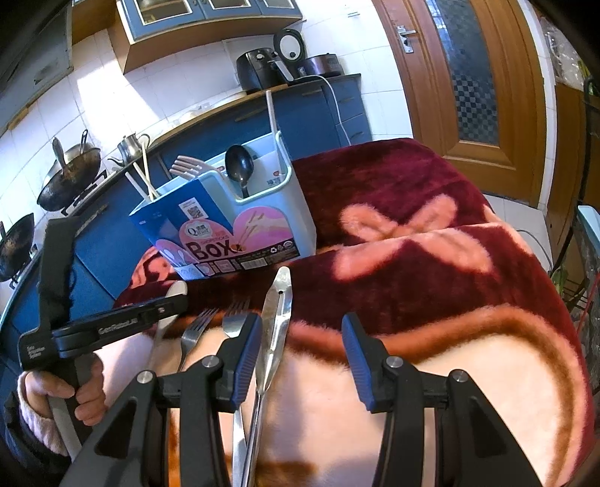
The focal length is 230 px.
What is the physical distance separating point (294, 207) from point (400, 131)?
139.5 cm

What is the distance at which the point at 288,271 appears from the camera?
0.210 m

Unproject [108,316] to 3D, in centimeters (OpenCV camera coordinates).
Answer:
(-13.2, 3.9, 11.3)

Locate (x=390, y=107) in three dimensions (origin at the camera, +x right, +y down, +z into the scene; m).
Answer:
(0.548, -0.937, 1.105)

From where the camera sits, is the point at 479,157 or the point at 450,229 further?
the point at 479,157

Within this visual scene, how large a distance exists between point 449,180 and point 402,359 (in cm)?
26.2

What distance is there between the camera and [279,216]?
7.86 inches

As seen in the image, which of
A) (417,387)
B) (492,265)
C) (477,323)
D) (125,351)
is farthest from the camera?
(125,351)

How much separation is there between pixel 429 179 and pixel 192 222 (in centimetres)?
28.3

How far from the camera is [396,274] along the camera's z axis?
6.67 inches

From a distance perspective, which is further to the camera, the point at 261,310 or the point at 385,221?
the point at 385,221

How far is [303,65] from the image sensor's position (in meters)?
0.979

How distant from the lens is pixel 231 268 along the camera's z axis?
0.241 metres

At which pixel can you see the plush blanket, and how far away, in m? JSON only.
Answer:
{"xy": [431, 270], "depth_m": 0.160}

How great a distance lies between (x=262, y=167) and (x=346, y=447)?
0.807 feet

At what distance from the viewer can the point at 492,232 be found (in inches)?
6.23

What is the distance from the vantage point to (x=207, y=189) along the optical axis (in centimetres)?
17.1

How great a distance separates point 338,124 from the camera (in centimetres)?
106.9
